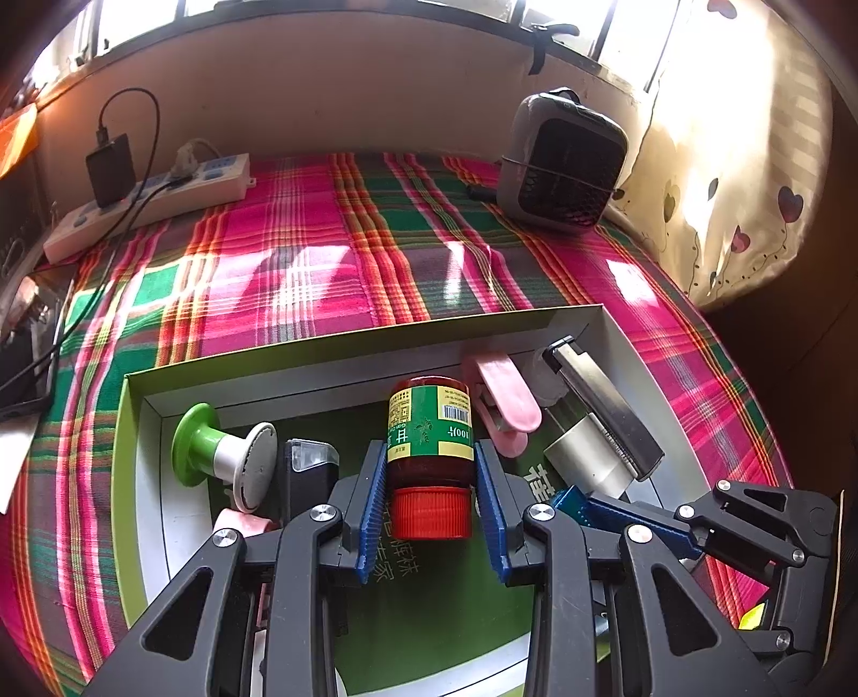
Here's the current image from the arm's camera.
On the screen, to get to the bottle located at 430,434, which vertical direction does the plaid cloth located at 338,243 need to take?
down

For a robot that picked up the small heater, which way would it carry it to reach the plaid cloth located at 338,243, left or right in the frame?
left

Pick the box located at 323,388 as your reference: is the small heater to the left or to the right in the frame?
right

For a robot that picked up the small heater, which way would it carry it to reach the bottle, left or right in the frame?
left

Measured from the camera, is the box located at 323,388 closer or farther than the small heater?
closer

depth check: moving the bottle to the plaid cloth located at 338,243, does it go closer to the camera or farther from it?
farther

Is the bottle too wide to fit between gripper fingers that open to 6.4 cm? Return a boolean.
false

